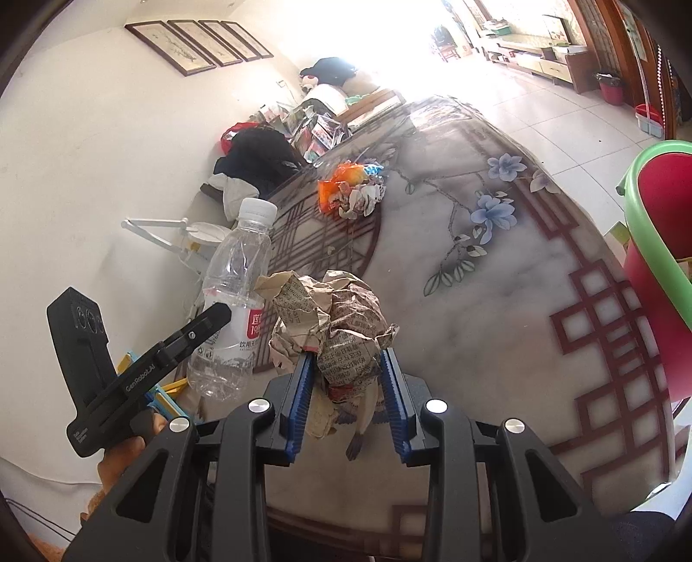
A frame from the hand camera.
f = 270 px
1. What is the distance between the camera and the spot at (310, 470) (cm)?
approximately 22.7 centimeters
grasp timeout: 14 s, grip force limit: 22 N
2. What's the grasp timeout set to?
14 s
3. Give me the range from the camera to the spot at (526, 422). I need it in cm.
approximately 14.1 centimeters
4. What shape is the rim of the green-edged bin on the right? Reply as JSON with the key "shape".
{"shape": "round"}
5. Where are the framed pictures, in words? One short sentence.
The framed pictures are on the white wall.
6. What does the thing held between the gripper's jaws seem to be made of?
crumpled newspaper
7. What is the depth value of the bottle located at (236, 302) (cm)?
approximately 20.2 centimeters
